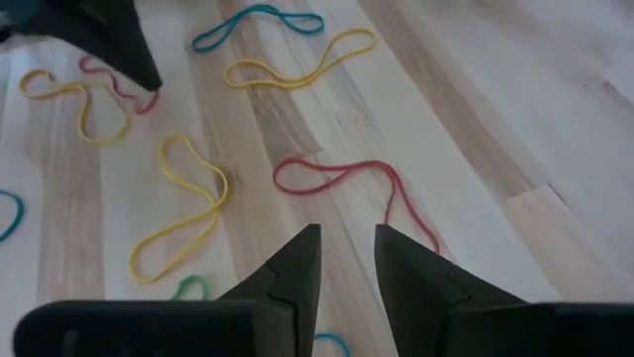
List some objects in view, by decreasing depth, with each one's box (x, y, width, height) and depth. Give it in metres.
yellow rubber band: [19, 68, 111, 77]; 0.305 m
yellow rubber band: [223, 28, 153, 61]; 0.279 m
blue rubber band: [0, 189, 25, 53]; 0.248 m
green rubber band: [170, 275, 38, 25]; 0.208 m
blue rubber band: [315, 332, 36, 25]; 0.184 m

